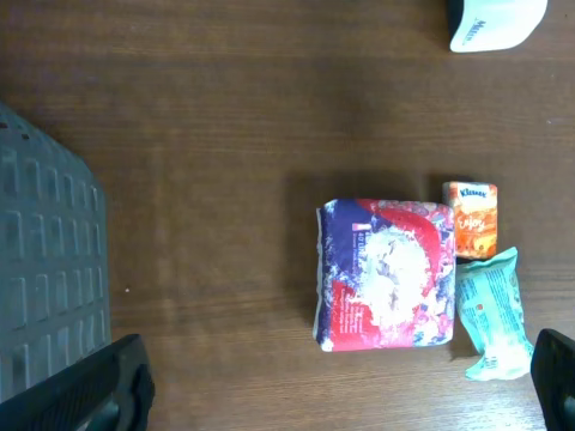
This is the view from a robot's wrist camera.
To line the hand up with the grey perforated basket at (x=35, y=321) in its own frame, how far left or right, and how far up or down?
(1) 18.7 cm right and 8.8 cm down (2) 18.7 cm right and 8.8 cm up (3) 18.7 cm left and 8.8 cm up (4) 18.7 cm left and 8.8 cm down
4
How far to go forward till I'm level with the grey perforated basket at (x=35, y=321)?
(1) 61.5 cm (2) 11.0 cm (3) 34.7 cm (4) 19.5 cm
2
